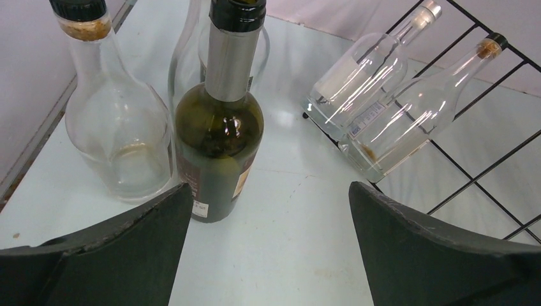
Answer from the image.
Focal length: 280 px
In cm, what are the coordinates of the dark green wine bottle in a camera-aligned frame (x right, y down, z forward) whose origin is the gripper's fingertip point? -3.6, -4.4, 4.7
